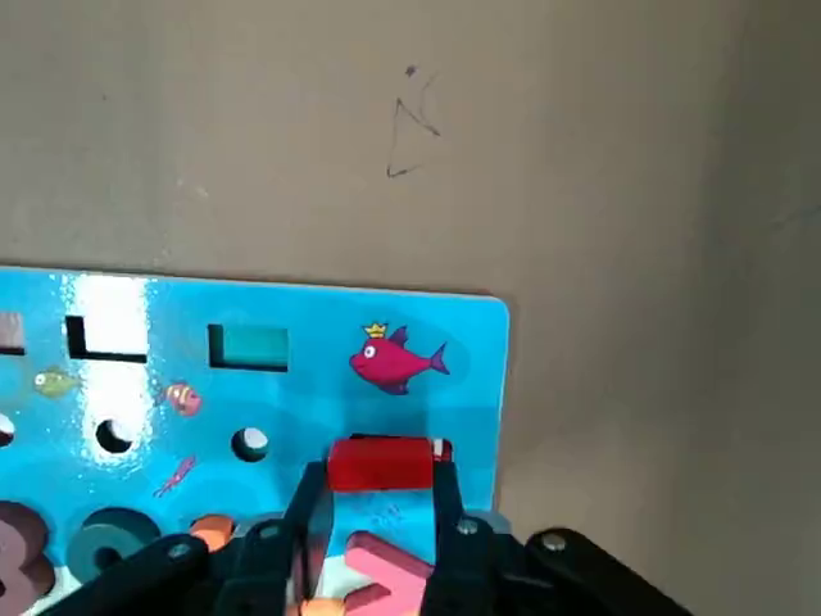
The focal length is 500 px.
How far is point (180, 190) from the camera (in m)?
0.150
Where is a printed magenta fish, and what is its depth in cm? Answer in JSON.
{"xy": [386, 365], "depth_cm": 15.6}
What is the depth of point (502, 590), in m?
0.092
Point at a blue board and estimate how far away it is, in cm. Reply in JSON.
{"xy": [295, 385], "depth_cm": 15.8}
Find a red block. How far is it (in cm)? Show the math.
Position in the image: (372, 462)
Endpoints: (329, 464), (432, 464)
Size in the image = 432 − 329 = 103 px
True size ≈ 3.1 cm
Depth = focal length × true size ÷ size in the image = 500 × 3.1 ÷ 103 = 15.0 cm
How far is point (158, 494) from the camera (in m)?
0.167
